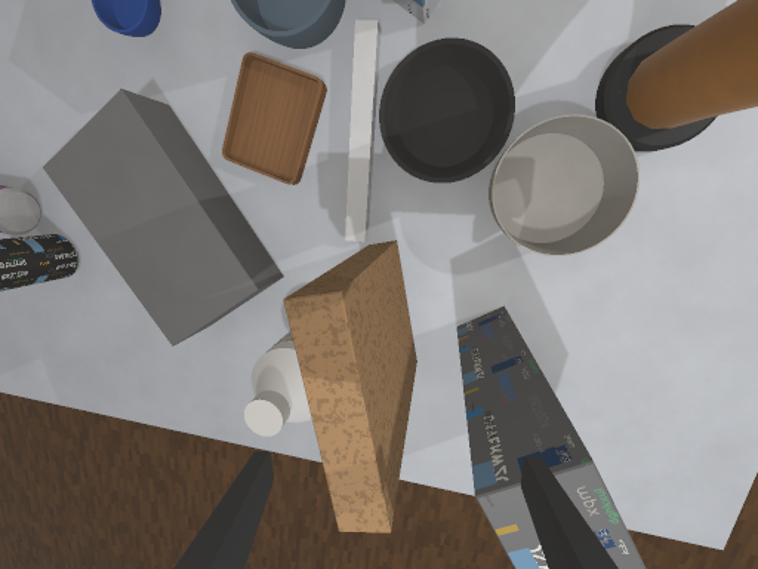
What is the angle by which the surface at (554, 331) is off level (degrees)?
approx. 0°

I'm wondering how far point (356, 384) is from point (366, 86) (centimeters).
approx. 26.9 centimeters

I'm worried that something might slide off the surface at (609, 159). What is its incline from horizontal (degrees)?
approx. 84°

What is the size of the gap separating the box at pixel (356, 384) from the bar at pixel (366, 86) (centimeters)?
approx. 0.5 centimeters

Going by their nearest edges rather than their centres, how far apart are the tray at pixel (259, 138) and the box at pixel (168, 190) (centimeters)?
approx. 2.4 centimeters

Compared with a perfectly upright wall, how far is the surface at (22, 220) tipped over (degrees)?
approx. 0°

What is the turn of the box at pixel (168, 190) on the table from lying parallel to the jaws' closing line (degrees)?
approx. 58°

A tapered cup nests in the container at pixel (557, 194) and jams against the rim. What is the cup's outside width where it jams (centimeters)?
approx. 10.4 centimeters

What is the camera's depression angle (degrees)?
approx. 73°

